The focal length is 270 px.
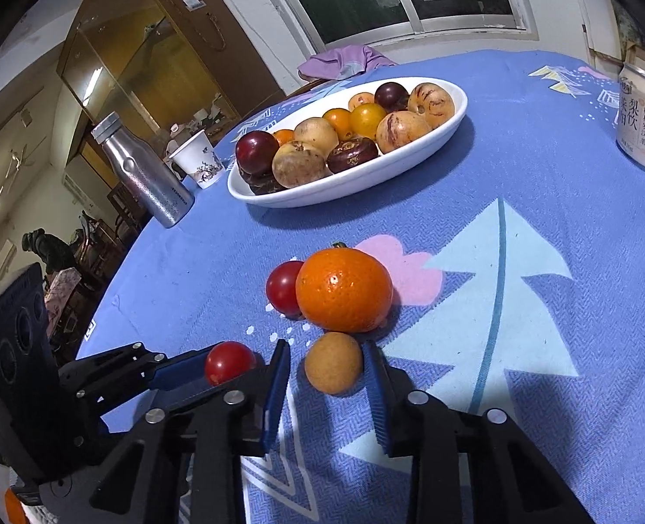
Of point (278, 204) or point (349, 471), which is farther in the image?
point (278, 204)

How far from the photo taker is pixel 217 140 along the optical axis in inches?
40.72

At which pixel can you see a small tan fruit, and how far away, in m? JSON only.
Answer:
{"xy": [333, 363], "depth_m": 0.106}

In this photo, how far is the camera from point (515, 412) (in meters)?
0.07

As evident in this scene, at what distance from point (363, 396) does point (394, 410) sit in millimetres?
44

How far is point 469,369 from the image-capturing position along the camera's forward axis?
0.10m

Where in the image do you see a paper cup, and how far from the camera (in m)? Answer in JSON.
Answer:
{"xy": [197, 159], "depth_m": 0.368}

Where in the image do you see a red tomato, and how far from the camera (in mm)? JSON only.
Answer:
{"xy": [284, 288], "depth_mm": 142}

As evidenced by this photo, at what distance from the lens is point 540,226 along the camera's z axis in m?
0.12

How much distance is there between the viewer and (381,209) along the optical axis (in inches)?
7.19

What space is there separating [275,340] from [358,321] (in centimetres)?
6.6

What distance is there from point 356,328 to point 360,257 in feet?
0.10

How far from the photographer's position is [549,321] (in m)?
0.09

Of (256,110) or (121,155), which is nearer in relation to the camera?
(121,155)

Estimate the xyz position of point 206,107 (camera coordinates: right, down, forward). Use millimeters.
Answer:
(-710, -955, 1336)

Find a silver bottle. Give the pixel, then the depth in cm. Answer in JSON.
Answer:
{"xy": [145, 174], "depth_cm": 31.9}

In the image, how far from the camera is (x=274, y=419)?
0.07m

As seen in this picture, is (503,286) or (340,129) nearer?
(503,286)

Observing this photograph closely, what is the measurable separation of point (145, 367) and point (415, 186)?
0.717 feet

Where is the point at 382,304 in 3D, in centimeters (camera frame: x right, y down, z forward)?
(2.6, 1.8, 11.3)

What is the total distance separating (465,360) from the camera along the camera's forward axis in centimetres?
10.0

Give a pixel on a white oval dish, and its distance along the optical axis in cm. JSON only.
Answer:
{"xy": [347, 187], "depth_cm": 17.1}
